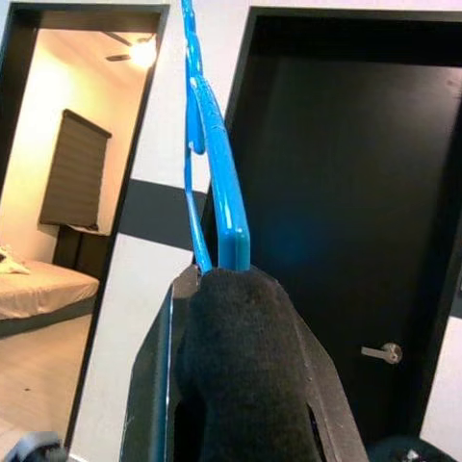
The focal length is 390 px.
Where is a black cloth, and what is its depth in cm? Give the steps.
Pixel: (239, 371)
Edge pixels: (175, 365), (301, 365)
Span in pixels = 301 - 175 = 126 px
Physical span ≈ 2.2 cm
Depth = focal length * physical span / span in pixels = 390 * 2.2 / 126 = 6.8 cm
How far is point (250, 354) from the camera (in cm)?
6.4
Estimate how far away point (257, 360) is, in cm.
6.3
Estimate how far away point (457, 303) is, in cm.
110.2
